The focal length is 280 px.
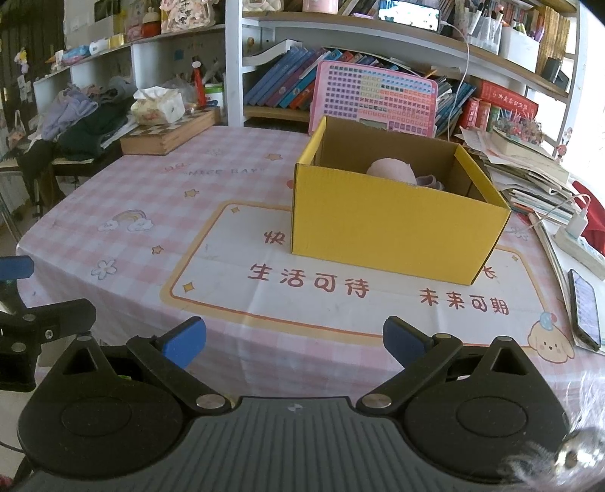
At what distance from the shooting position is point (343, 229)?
0.299m

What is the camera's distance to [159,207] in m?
0.409

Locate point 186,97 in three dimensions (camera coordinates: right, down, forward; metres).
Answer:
(-0.306, -0.452, 0.693)

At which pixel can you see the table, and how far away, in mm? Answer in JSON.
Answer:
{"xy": [151, 197], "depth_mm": 432}

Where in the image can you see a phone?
(585,309)

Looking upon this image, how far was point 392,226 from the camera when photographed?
282 millimetres

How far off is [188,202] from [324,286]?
257mm

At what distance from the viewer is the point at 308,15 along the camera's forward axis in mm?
498

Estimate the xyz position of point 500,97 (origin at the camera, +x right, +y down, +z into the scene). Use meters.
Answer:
(0.597, -0.444, 0.550)

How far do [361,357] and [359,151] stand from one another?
1.097 ft

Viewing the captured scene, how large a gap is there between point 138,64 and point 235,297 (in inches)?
37.11

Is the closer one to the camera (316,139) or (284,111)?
(316,139)

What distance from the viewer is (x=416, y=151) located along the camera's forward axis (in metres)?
0.412

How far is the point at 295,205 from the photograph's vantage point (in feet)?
0.965

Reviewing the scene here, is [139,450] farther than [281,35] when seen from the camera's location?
No

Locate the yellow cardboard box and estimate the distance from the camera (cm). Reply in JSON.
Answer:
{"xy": [393, 231], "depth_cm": 28.5}

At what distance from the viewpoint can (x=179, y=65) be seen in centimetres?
87.7

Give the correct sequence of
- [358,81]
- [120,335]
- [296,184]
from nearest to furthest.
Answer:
[296,184], [120,335], [358,81]

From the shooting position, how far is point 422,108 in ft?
1.928

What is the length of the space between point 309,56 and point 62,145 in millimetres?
719
